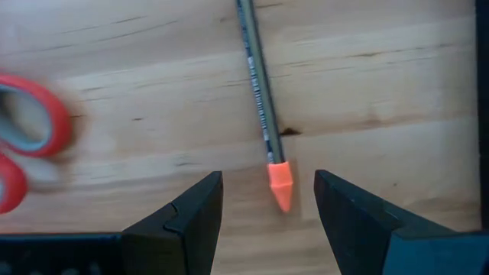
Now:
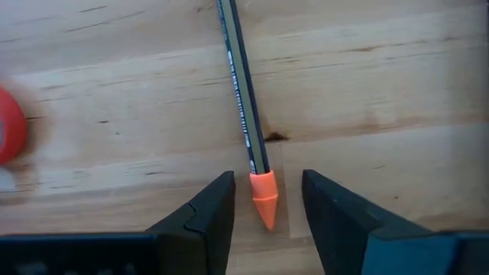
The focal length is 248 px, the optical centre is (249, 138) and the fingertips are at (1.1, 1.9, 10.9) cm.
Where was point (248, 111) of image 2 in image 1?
[267, 110]
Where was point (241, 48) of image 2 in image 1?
[261, 54]
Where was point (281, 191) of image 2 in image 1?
[295, 178]
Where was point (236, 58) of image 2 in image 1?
[256, 63]
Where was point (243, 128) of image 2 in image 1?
[262, 124]
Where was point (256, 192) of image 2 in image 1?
[273, 180]
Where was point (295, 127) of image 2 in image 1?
[307, 123]
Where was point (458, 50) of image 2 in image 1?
[450, 55]
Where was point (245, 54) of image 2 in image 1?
[264, 59]
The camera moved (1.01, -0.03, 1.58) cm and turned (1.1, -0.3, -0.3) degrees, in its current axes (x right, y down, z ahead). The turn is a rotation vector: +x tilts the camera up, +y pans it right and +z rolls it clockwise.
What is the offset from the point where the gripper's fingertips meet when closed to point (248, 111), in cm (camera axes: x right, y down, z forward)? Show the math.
Match in image 1: (267, 110)
Lens distortion: small
With the camera's turn undone = (267, 110) rotated by (-1.1, 0.3, 0.3) degrees = (268, 115)
Parallax in x = 268 - 248 = 20 px
Pixels from centre = 268 - 249 = 19 px
Depth = (focal length * move right - pixels from centre * move ahead) / parallax = (248 * 1.01 - 19 * 1.58) / 20 = (250.48 - 30.02) / 20 = 220.46 / 20 = 11.0 cm
Right of the camera = (x - centre x) * depth / focal length = (248 - 249) * 11.0 / 248 = 0.0 cm
Down from the camera = (y - centre y) * depth / focal length = (111 - 138) * 11.0 / 248 = -1.2 cm
Offset = (right, down, depth) - fingertips = (0.0, -1.2, 11.0) - (1.1, 1.9, 10.9) = (-1.1, -3.1, 0.1) cm
Between the fingers? no
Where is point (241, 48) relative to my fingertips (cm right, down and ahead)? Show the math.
Match in image 1: (261, 54)
Lens distortion: small
With the camera's turn undone = (261, 54) rotated by (-1.1, 0.3, 0.3) degrees = (263, 59)
Parallax in x = 263 - 241 = 22 px
Pixels from centre = 263 - 249 = 14 px
Depth = (focal length * move right - pixels from centre * move ahead) / parallax = (248 * 1.01 - 14 * 1.58) / 22 = (250.48 - 22.12) / 22 = 228.36 / 22 = 10.4 cm
Right of the camera = (x - centre x) * depth / focal length = (241 - 249) * 10.4 / 248 = -0.3 cm
Down from the camera = (y - centre y) * depth / focal length = (48 - 138) * 10.4 / 248 = -3.8 cm
Offset = (right, down, depth) - fingertips = (-0.3, -3.8, 10.4) - (1.1, 1.9, 10.9) = (-1.4, -5.7, -0.5) cm
Between the fingers? no
